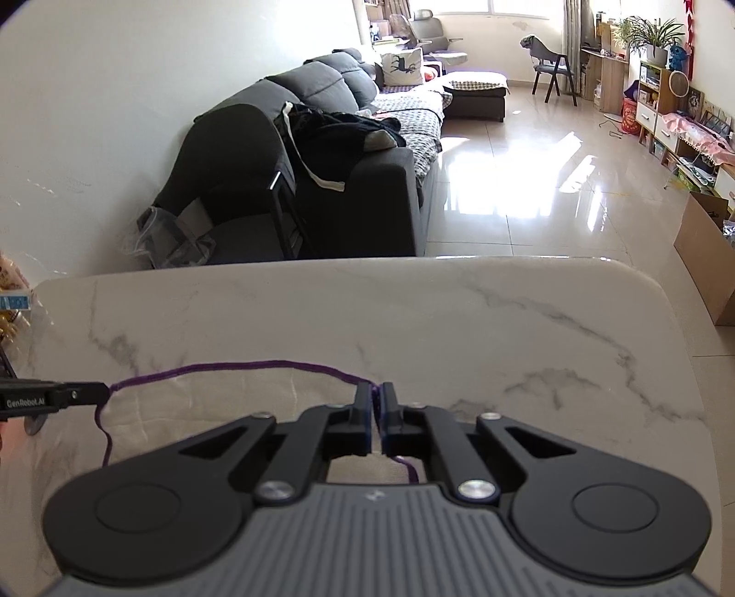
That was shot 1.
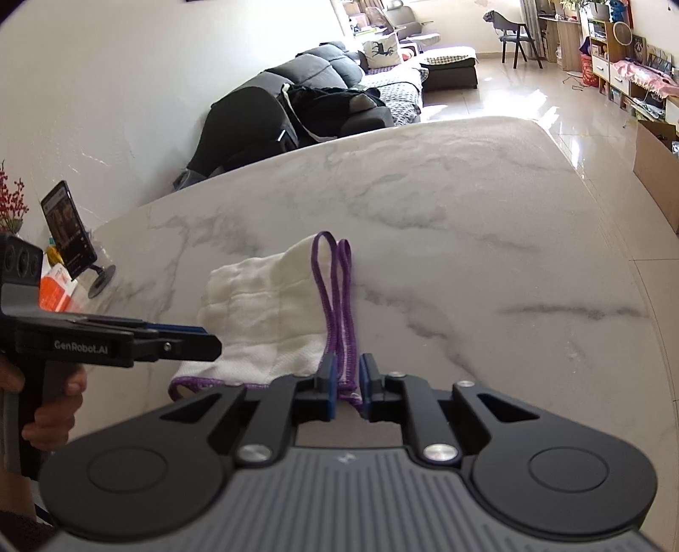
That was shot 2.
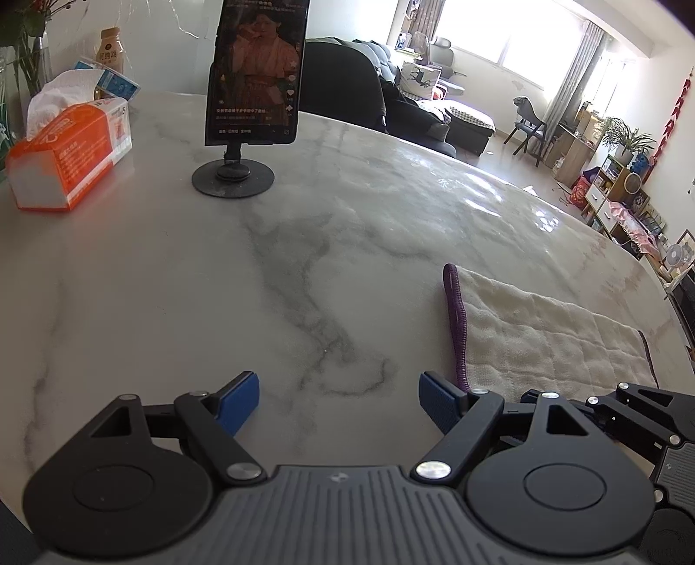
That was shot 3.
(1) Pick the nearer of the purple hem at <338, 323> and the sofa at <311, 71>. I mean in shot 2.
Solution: the purple hem
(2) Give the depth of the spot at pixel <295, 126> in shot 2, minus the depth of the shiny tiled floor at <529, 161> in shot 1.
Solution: -887 mm
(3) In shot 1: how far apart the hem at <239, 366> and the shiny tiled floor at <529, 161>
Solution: approx. 2335 mm
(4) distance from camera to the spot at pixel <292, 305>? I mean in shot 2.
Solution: approx. 231 mm
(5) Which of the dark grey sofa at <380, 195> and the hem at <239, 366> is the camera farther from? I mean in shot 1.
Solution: the dark grey sofa
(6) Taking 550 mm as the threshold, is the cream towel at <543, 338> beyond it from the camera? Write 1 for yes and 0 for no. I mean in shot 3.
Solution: 0
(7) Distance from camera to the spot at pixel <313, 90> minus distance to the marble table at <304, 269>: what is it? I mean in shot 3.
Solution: approx. 690 mm
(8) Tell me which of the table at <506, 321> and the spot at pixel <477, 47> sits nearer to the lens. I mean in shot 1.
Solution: the table at <506, 321>
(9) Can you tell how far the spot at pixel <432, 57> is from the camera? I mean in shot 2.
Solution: approx. 2419 mm
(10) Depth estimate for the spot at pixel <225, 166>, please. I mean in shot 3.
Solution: approx. 291 mm
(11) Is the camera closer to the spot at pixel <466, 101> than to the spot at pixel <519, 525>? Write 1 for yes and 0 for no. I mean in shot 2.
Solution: 0
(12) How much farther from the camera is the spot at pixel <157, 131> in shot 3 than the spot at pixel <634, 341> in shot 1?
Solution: 120 mm
